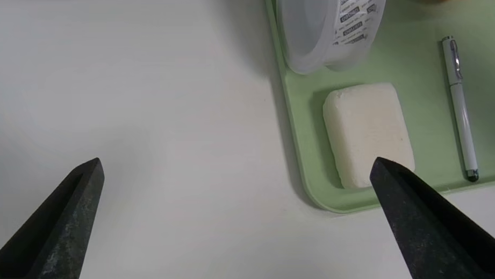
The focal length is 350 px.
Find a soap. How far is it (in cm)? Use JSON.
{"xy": [361, 111], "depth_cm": 28.7}
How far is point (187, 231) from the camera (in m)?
0.290
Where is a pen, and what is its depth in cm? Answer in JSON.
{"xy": [449, 47], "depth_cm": 32.7}
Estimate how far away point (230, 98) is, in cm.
30.6
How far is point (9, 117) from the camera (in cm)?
28.4
